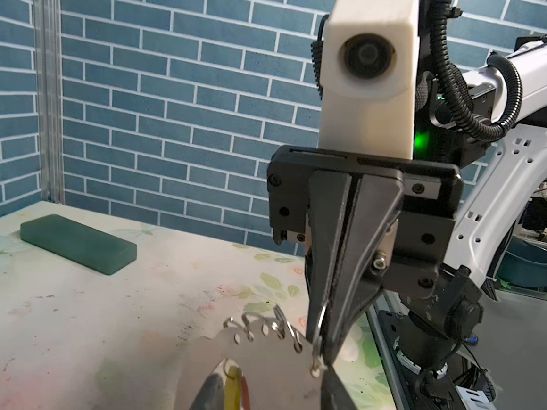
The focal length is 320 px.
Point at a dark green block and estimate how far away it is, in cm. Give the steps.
Location: (75, 241)
Edges: (23, 223), (130, 262)
Span in the image = √((130 - 23)² + (262 - 223)²) = 114 px
True span ≈ 20.1 cm
Depth = focal length · true span / span in the image = 320 · 20.1 / 114 = 56.4 cm
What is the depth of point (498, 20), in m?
0.588
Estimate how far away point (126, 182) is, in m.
0.744
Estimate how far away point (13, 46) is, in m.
0.600
